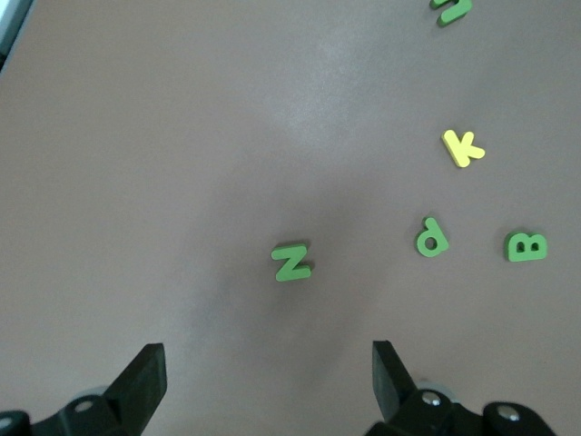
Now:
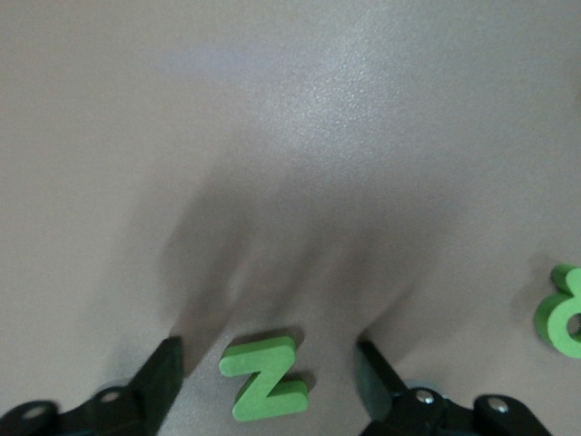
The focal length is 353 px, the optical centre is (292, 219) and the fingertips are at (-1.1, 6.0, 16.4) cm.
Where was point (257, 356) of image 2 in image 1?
[289, 250]
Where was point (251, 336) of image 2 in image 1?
[286, 242]
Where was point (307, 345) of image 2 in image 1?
[312, 248]
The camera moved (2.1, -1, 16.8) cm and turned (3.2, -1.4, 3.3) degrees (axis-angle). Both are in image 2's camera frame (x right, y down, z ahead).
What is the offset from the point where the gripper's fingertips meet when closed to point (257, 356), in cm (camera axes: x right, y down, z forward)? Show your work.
Match in image 1: (289, 250)
Lens distortion: small
Without the rotation = (289, 250) rotated by (-3.2, 1.4, -3.3) degrees = (300, 270)
Parallax in y = 270 - 356 = -86 px
Pixels from centre = 270 - 219 = 51 px
Depth = (focal length * move down - pixels from centre * move ahead) / parallax = (353 * (-1) - 51 * 16.8) / (-86) = (-353 - 856.8) / (-86) = -1209.8 / (-86) = 14.1 cm
Right of the camera = (x - centre x) * depth / focal length = (257 - 292) * 14.1 / 353 = -1.4 cm
Down from the camera = (y - centre y) * depth / focal length = (356 - 219) * 14.1 / 353 = 5.5 cm
Offset = (right, down, depth) - fingertips = (-1.4, 5.5, 14.1) - (-1.1, 6.0, 16.4) = (-0.3, -0.5, -2.3) cm
Would the fingertips close on that exact spot? yes
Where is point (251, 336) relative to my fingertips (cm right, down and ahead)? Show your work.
Match in image 1: (286, 242)
Lens distortion: small
Without the rotation = (286, 242) rotated by (-3.2, 1.4, -3.3) degrees = (297, 262)
Parallax in y = 262 - 336 = -74 px
Pixels from centre = 262 - 219 = 43 px
Depth = (focal length * move down - pixels from centre * move ahead) / parallax = (353 * (-1) - 43 * 16.8) / (-74) = (-353 - 722.4) / (-74) = -1075.4 / (-74) = 14.5 cm
Right of the camera = (x - centre x) * depth / focal length = (251 - 292) * 14.5 / 353 = -1.7 cm
Down from the camera = (y - centre y) * depth / focal length = (336 - 219) * 14.5 / 353 = 4.8 cm
Offset = (right, down, depth) - fingertips = (-1.7, 4.8, 14.5) - (-1.1, 6.0, 16.4) = (-0.6, -1.2, -1.9) cm
Would the fingertips close on that exact spot? maybe
